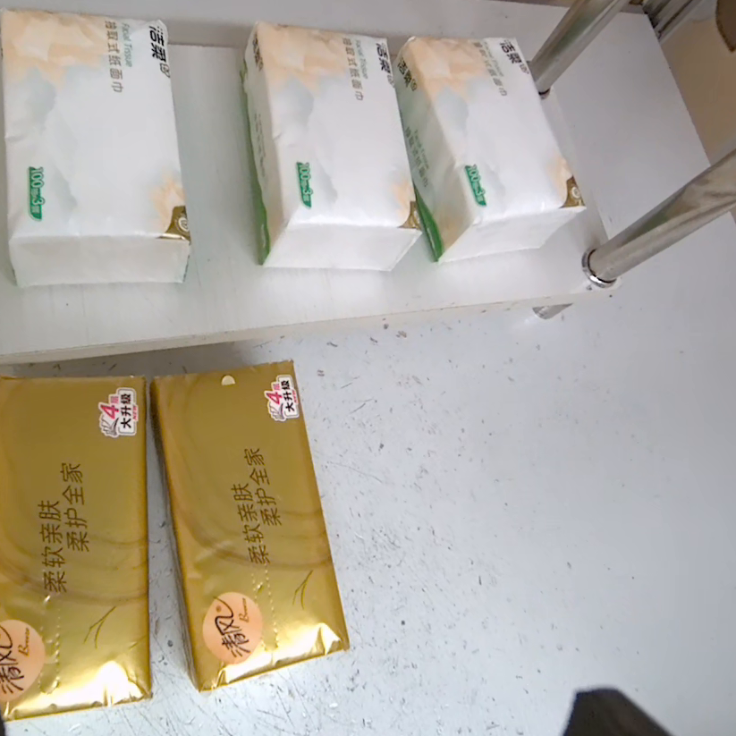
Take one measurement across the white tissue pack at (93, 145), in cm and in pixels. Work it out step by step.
Actual span: about 8.5 cm
Opposite edges: (3, 148), (177, 144)
Span in pixels = sqrt((177 - 3)^2 + (148 - 144)^2) = 174 px
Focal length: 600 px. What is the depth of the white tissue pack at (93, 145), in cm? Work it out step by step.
Distance = focal length * actual span / span in pixels = 600 * 8.5 / 174 = 29.3 cm
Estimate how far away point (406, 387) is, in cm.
45.3
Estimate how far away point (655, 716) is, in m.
0.430
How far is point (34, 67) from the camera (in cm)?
30.8
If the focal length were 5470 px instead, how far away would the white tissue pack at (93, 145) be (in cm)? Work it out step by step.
Distance = focal length * actual span / span in pixels = 5470 * 8.5 / 174 = 267.2 cm
